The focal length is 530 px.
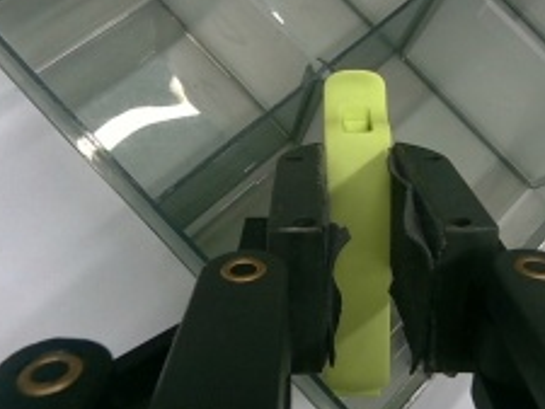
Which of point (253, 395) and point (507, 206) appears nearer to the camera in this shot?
point (253, 395)

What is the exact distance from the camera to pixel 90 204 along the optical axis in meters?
0.149

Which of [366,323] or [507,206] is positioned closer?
[366,323]

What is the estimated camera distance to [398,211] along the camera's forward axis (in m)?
0.090

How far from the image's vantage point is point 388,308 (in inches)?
3.80

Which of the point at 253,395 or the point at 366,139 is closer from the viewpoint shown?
the point at 253,395

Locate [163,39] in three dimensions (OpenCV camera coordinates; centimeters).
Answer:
(-3.2, -5.0, 16.3)

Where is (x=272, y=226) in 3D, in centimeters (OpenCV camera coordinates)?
(0.0, 0.3, 8.0)

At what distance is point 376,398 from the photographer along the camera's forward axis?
10.3 cm

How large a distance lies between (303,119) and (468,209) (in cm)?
6.8

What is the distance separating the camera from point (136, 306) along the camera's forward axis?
0.142 meters

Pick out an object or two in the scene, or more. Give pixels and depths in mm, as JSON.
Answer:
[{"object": "slim yellow-green strip", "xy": [354, 114], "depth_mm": 98}]

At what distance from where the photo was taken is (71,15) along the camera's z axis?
0.160 meters

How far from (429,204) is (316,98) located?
0.056 metres

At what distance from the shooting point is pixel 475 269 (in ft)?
0.250

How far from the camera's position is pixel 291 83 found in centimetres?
13.5

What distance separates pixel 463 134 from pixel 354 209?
0.292ft

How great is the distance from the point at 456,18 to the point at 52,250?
12.6 centimetres
